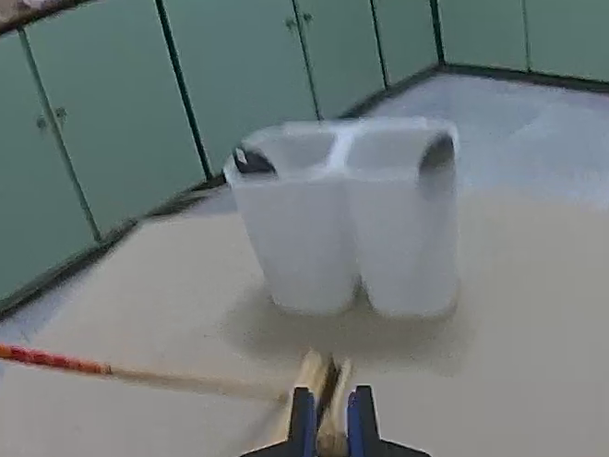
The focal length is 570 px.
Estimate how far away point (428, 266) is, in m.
0.36
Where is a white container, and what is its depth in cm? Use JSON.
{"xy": [403, 210], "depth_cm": 33.3}
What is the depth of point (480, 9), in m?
2.24
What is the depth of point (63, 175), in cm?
144.4
